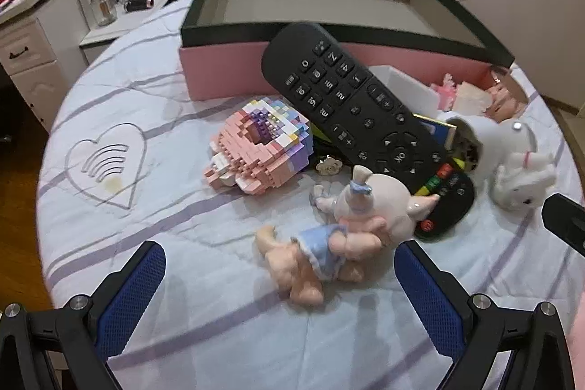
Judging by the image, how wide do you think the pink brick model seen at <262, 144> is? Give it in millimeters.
62 millimeters, roughly.
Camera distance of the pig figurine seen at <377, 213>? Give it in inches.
Estimated at 4.3 inches.
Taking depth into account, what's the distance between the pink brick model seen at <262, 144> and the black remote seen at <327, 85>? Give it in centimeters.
About 4.7 centimeters, straight-line.
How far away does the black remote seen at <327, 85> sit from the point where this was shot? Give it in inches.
Roughly 5.6 inches from the viewpoint.
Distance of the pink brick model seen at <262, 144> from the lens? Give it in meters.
The camera is 0.141 meters from the pink brick model seen at <262, 144>.
